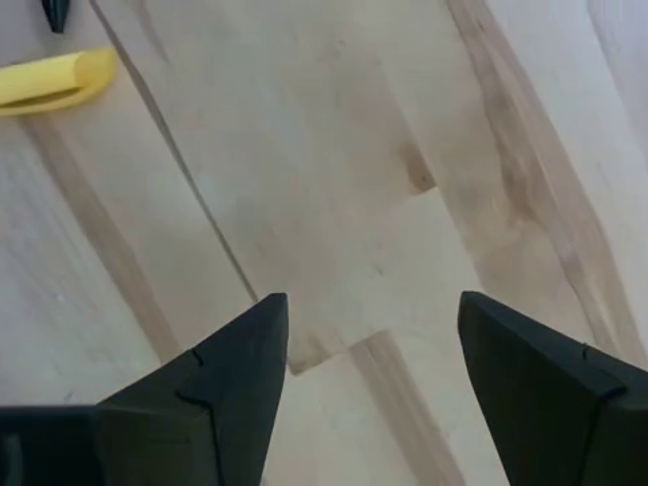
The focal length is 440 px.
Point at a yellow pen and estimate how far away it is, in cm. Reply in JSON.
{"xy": [14, 84], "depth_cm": 15.0}
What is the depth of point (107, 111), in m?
0.161
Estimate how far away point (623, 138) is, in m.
0.186
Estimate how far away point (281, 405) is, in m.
0.183
